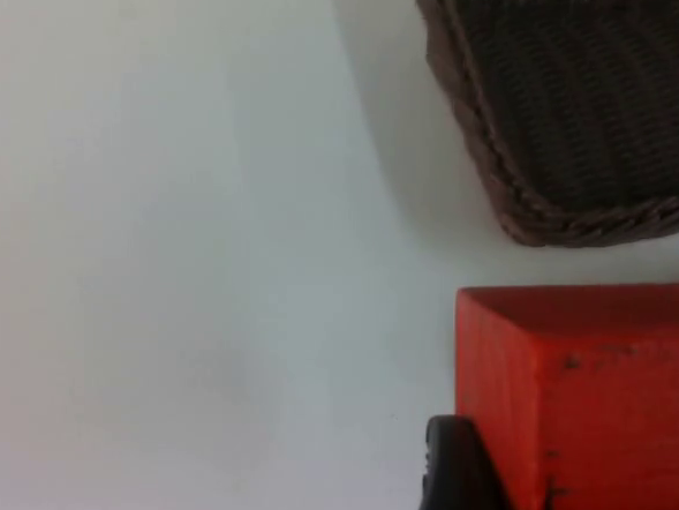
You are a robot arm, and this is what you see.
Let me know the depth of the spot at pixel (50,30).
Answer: About 38.9 cm
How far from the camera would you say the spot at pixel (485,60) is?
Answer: About 39.7 cm
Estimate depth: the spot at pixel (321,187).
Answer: About 37.2 cm
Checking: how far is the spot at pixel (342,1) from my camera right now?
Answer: About 42.2 cm
